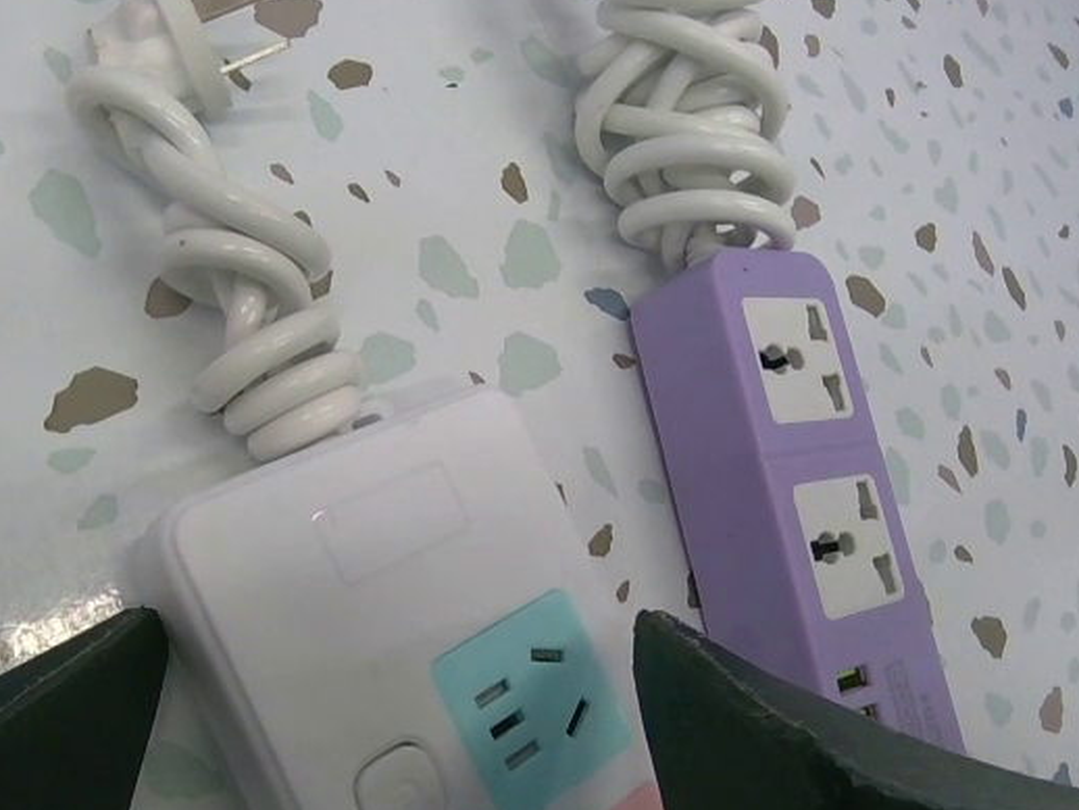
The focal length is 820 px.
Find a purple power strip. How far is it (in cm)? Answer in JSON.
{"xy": [809, 586], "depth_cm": 19.4}
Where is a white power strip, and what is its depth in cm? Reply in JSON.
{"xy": [400, 638], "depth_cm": 13.8}
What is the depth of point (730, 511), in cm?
20.5
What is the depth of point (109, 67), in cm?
15.3
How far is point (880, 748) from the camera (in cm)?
8.3
